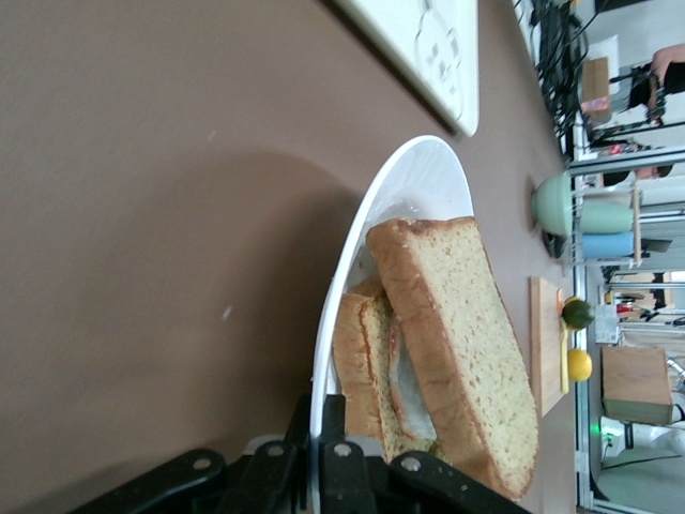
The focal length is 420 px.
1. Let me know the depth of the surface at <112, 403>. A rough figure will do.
approx. 5 inches
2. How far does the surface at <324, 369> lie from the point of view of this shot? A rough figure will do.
approx. 5 inches
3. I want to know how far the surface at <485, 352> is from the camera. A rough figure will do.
approx. 7 inches
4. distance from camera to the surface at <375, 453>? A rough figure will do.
approx. 5 inches
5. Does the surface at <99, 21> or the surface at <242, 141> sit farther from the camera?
the surface at <242, 141>
